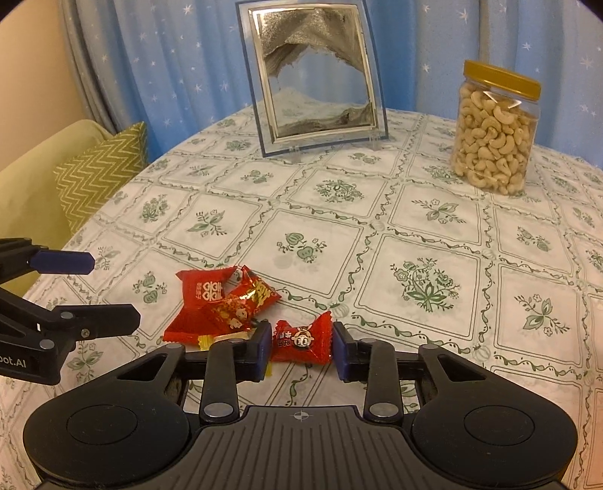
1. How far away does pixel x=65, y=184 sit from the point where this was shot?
Roughly 68.5 centimetres
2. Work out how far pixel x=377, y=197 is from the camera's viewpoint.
Roughly 26.8 centimetres
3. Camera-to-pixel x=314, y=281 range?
Roughly 20.1 centimetres
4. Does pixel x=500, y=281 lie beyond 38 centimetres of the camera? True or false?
False
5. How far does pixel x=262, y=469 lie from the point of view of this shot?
Roughly 3.8 centimetres
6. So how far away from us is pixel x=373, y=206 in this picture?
Roughly 25.8 centimetres
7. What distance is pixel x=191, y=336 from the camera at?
Roughly 16.8 centimetres
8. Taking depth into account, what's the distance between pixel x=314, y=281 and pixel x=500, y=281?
Roughly 14.4 centimetres
